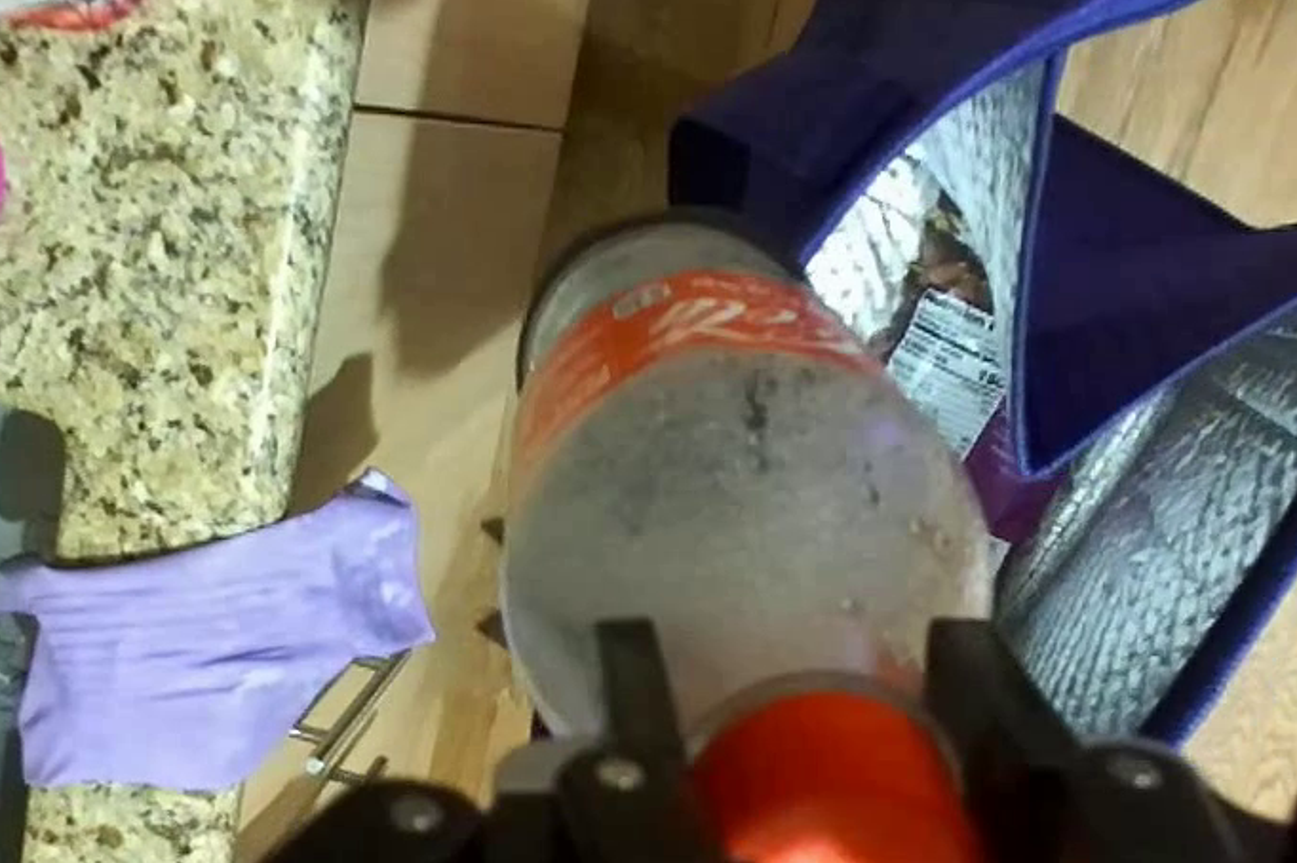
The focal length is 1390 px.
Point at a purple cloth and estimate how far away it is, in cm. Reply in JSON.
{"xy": [200, 641], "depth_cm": 59.6}
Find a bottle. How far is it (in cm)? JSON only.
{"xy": [740, 493], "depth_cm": 17.9}
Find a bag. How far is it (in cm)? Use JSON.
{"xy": [1145, 350], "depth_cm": 39.3}
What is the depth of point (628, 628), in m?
0.164
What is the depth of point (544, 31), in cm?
107.6
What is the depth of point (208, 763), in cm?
61.8
